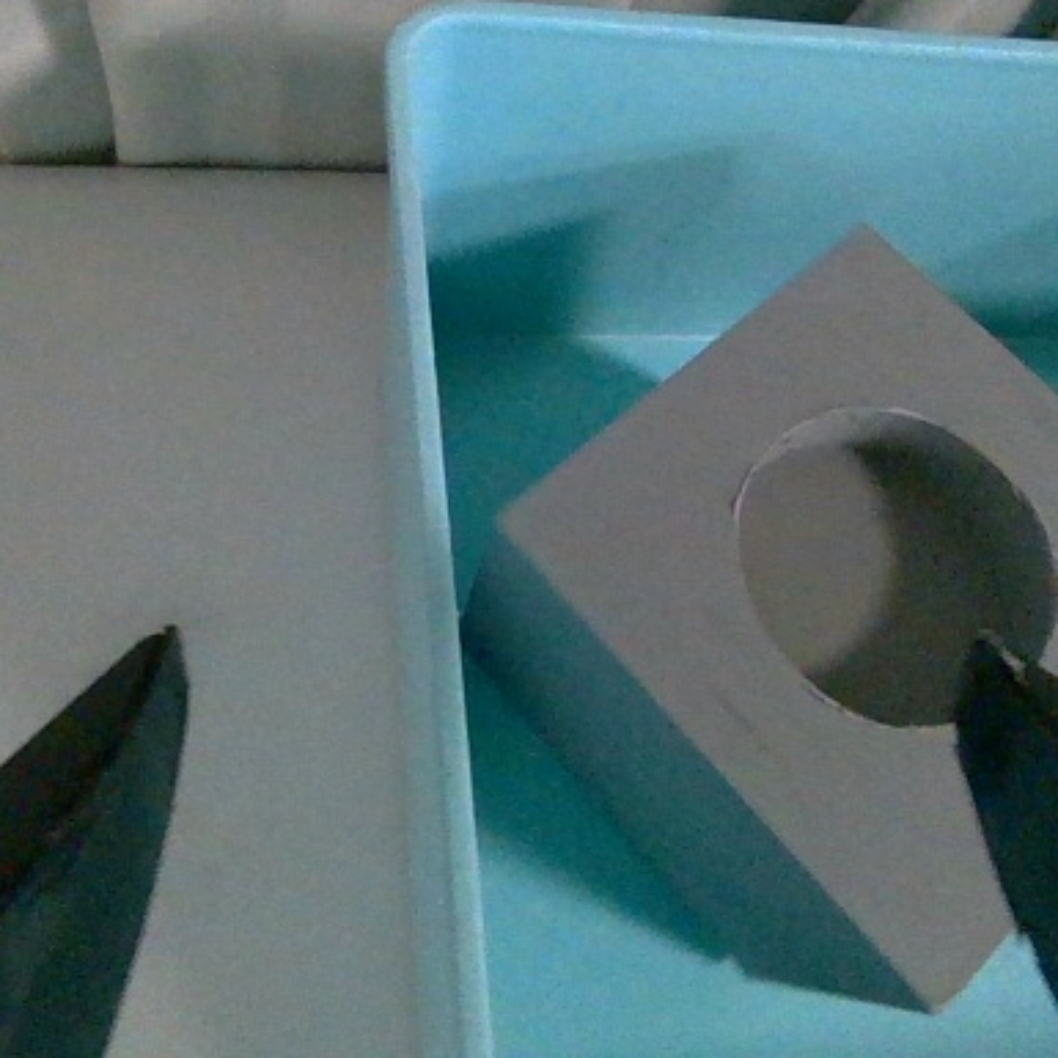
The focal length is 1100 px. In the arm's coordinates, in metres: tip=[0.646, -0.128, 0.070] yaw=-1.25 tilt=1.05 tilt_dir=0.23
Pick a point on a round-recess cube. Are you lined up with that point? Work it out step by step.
Round-recess cube: pixel (894, 644)
Spot straight below the gripper: (465, 741)
Gap right in the image ~ 0.072 m
Gap up in the image ~ 0.023 m
Image right, in the arm's axes = (cos(yaw), sin(yaw)) = (cos(-1.25), sin(-1.25)) = (0.315, -0.949)
Image up, in the arm's axes = (-sin(yaw), cos(yaw)) = (0.949, 0.315)
Move = gap right * image right + gap up * image up = 0.072 * (0.315, -0.949) + 0.023 * (0.949, 0.315) = (0.045, -0.061) m
New position = tip + move = (0.646, -0.128) + (0.045, -0.061) = (0.691, -0.189) m
Distance to move = sqrt(0.045**2 + (-0.061)**2) = 0.076 m
Lined up (within 0.02 m)? 0.076 >= 0.02, so no
